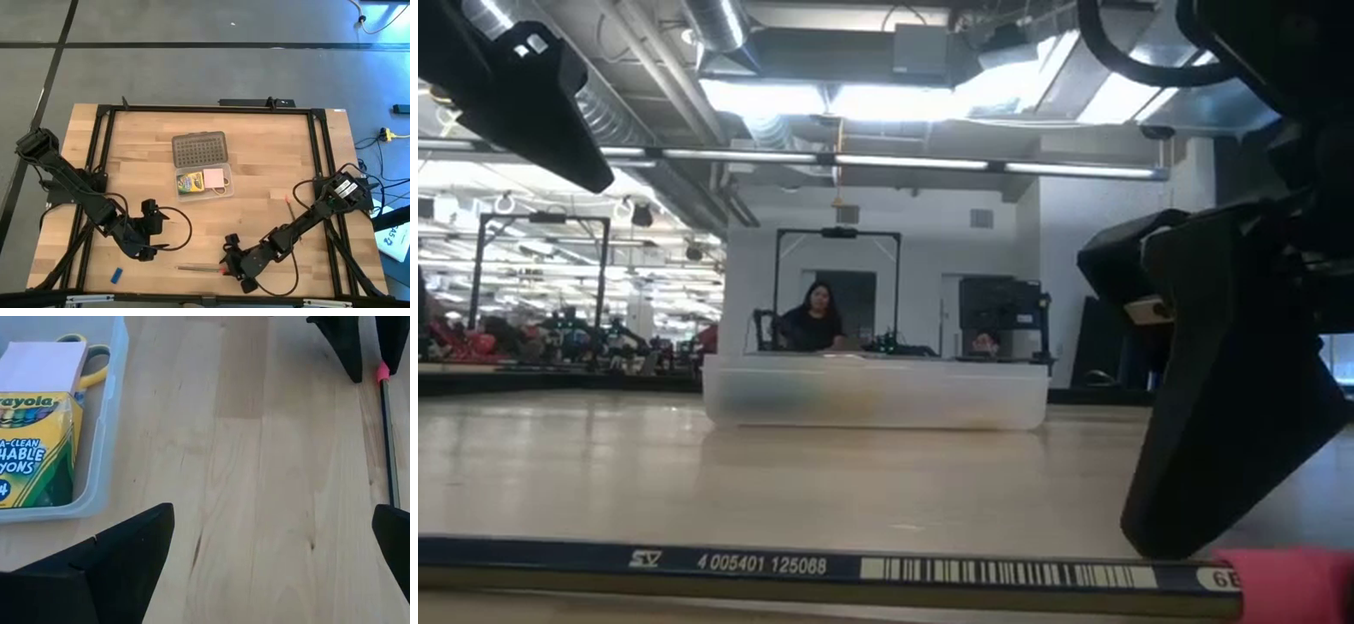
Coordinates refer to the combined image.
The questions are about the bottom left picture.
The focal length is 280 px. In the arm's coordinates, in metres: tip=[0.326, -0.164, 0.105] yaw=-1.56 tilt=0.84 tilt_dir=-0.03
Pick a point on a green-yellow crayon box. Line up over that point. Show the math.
Green-yellow crayon box: at (22, 444)
Where the gripper would land: (254, 568)
Gap right in the picture ≈ -0.177 m
Gap up in the picture ≈ 0.081 m
Picture right, in the arm's axes = (cos(yaw), sin(yaw)) = (cos(-1.56), sin(-1.56)) = (0.011, -1.000)
Picture up, in the arm's axes = (-sin(yaw), cos(yaw)) = (1.000, 0.011)
Move = gap right × picture right + gap up × picture up = -0.177 × (0.011, -1.000) + 0.081 × (1.000, 0.011) = (0.079, 0.178) m
New position = tip + move = (0.326, -0.164) + (0.079, 0.178) = (0.405, 0.014) m
Length of the move = √(0.079² + 0.178²) = 0.195 m
Lined up to begin with (within 0.02 m)? 0.195 ≥ 0.02, so no
